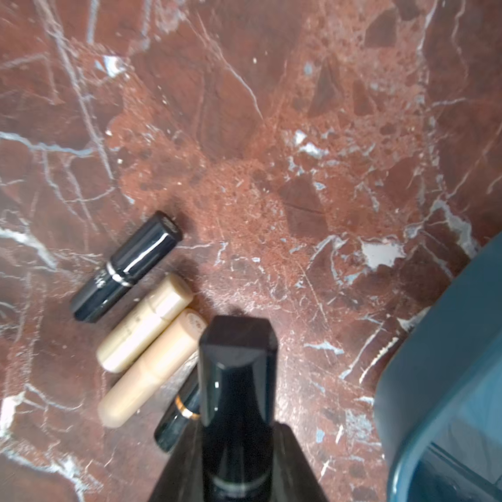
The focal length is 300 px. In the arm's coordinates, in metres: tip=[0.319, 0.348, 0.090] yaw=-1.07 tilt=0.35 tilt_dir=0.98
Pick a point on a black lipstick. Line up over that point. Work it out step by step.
Black lipstick: at (237, 364)
Spot straight below the gripper: (236, 434)
Error right in the image ≈ 0.003 m
Error up in the image ≈ 0.033 m
Image right, in the arm's axes = (cos(yaw), sin(yaw)) = (cos(-1.07), sin(-1.07)) = (0.480, -0.877)
Image up, in the arm's axes = (-sin(yaw), cos(yaw)) = (0.877, 0.480)
Move = error right * image right + error up * image up = 0.003 * (0.480, -0.877) + 0.033 * (0.877, 0.480) = (0.030, 0.013) m
Goal = tip + move = (0.319, 0.348) + (0.030, 0.013) = (0.349, 0.361) m
Distance to move = sqrt(0.030^2 + 0.013^2) = 0.033 m
Lined up to begin with (within 0.02 m)? 0.033 >= 0.02, so no
